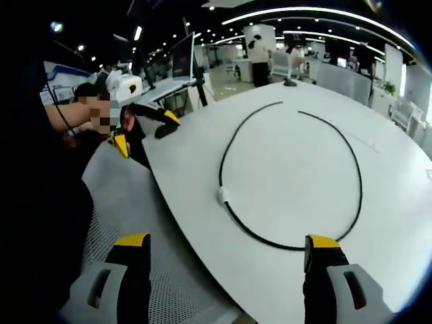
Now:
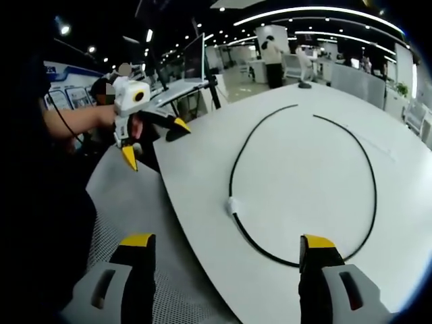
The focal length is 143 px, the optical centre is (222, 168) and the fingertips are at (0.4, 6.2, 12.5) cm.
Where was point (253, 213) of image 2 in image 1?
[243, 203]
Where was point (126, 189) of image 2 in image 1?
[119, 186]
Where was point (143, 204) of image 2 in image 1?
[136, 200]
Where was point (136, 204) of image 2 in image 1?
[129, 201]
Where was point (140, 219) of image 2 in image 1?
[134, 216]
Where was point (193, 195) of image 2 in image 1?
[184, 187]
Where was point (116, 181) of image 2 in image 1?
[109, 176]
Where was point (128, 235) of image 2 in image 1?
[123, 233]
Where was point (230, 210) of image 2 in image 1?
[221, 199]
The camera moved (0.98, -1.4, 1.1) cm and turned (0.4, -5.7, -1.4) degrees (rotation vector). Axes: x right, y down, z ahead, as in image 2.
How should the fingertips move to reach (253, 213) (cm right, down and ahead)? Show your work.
Same point in image 1: (243, 203)
Lens distortion: small
With the camera's turn undone = (243, 203) rotated by (-0.4, 5.7, 1.4) degrees = (257, 205)
Disparity in y = 205 - 213 = -8 px, too small to triangulate
Depth: about 24.4 cm
Right of the camera: about 5.6 cm
Down from the camera: about 8.1 cm
Offset = (right, down, depth) - fingertips = (5.6, 8.1, 24.4) - (0.4, 6.2, 12.5) = (5.2, 1.9, 11.9) cm
Between the fingers? no
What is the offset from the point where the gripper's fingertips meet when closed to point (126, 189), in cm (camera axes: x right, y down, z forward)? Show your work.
Same point in image 1: (119, 186)
Lens distortion: too large to triangulate
Depth: about 26.3 cm
Right of the camera: about -21.3 cm
Down from the camera: about 4.6 cm
Offset = (right, down, depth) - fingertips = (-21.3, 4.6, 26.3) - (0.4, 6.2, 12.5) = (-21.7, -1.6, 13.8) cm
Between the fingers? no
